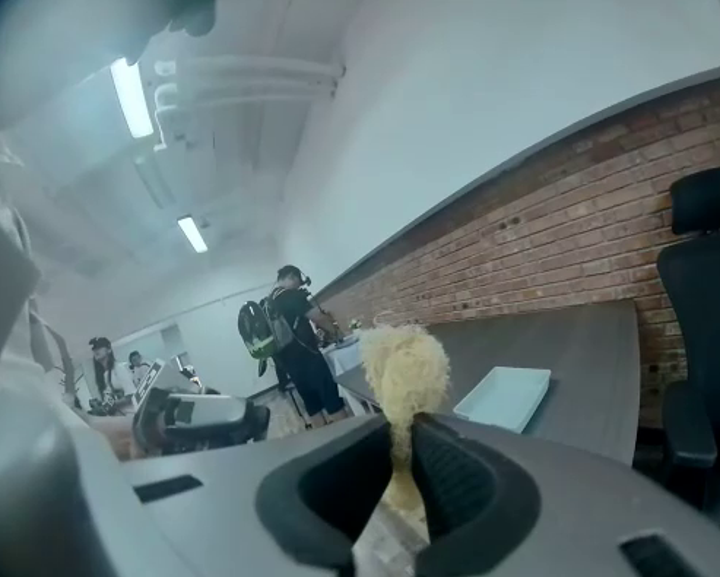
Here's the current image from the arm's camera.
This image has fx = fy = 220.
Distance from camera to the spot near 507,393: does it exceed 0.86ft? Write 1 for yes and 0 for no.
1
Can you see whether the spot at 253,370 or the spot at 476,408 is farther from the camera?
The spot at 253,370
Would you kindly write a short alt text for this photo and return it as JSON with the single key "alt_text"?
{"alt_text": "A dark gripper holds a pale yellow, fibrous bundle near a table, with people in the background of a bright room."}
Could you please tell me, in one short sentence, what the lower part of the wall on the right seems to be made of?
It seems to be made of reddish-brown bricks.
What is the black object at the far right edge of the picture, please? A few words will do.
An office chair
Can you tell how far the scrubber near 405,368 is from the camera?
0.3ft
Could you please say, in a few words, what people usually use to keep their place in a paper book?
A bookmark
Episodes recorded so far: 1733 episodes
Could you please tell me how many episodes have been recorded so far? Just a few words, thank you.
1733 episodes
